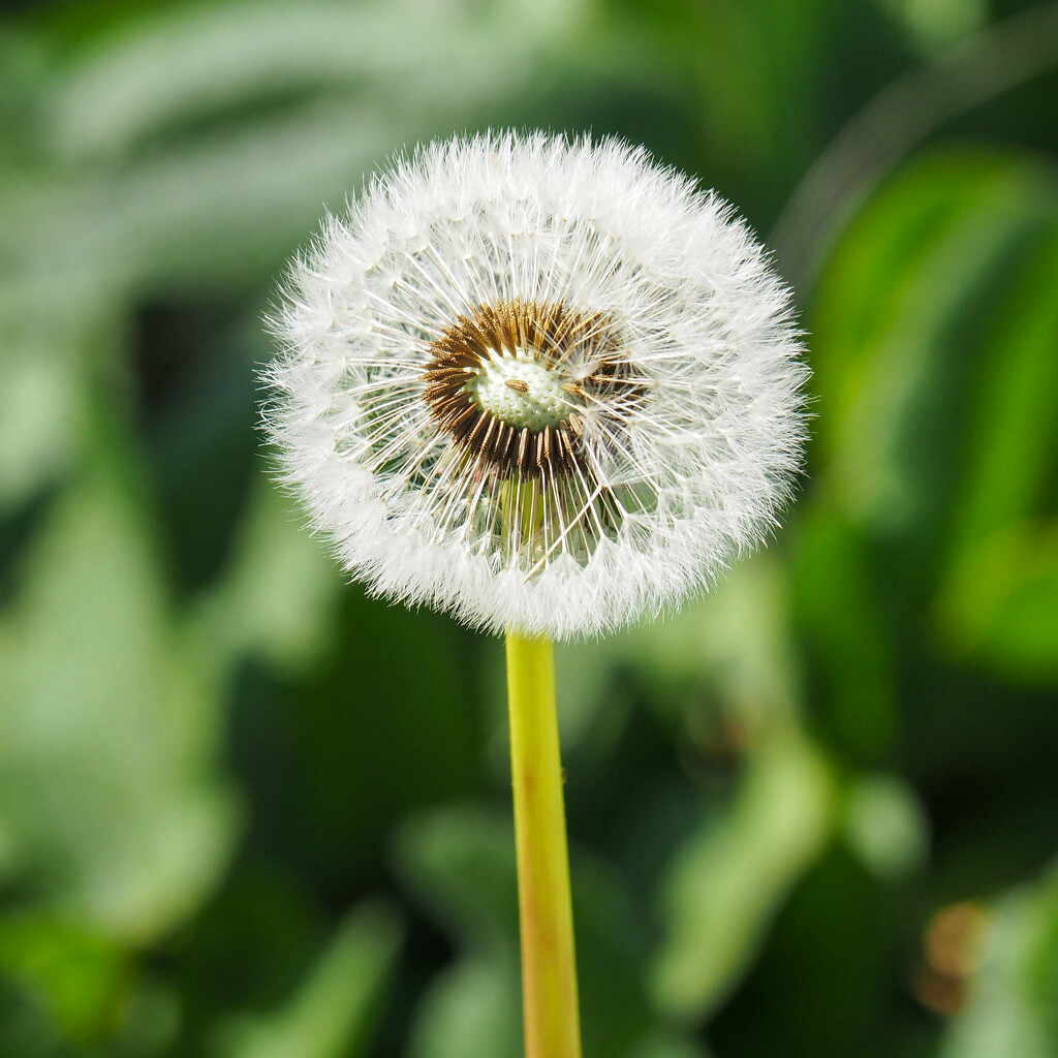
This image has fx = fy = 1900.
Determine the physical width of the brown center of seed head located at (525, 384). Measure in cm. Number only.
1.5
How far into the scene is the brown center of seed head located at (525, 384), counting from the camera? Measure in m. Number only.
0.132
